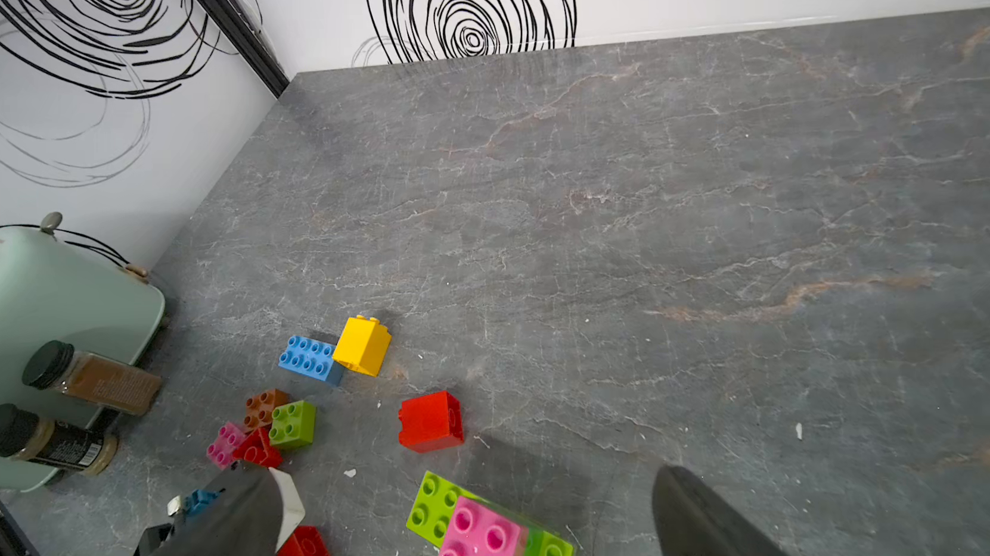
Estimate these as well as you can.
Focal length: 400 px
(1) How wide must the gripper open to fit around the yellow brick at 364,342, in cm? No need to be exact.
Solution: Approximately 4 cm
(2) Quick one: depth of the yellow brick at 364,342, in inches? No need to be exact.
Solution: Approximately 14 in
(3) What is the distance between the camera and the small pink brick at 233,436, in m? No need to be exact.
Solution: Approximately 0.37 m
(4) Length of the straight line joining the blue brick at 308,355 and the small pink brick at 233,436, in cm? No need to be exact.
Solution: Approximately 9 cm
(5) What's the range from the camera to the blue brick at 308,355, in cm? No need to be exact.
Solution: Approximately 39 cm
